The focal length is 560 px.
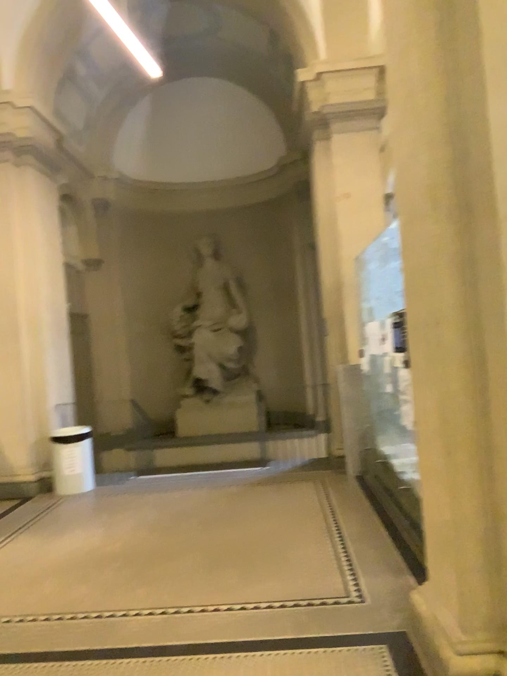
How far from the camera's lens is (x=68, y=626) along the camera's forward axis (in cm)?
329

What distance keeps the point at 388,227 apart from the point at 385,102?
1.91 ft

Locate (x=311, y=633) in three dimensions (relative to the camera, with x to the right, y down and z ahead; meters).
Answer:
(0.32, 1.62, 3.01)

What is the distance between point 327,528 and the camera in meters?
4.59

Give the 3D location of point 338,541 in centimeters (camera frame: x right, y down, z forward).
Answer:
(65, 160, 428)

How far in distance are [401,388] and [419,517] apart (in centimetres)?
142

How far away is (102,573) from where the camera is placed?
4.02m

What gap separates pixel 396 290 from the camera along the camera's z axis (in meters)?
2.88

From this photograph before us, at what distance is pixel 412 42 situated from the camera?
2.44 meters

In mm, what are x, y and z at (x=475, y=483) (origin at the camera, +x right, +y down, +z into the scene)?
(935, 640, 2365)

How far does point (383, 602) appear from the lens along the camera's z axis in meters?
3.29

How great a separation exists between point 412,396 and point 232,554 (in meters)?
2.34

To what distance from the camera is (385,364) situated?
4109mm

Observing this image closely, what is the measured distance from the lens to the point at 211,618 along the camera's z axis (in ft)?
10.7

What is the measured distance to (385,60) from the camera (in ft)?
8.46

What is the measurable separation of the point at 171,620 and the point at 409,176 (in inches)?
108

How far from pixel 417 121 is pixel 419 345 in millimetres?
971

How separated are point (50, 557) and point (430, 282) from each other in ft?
12.0
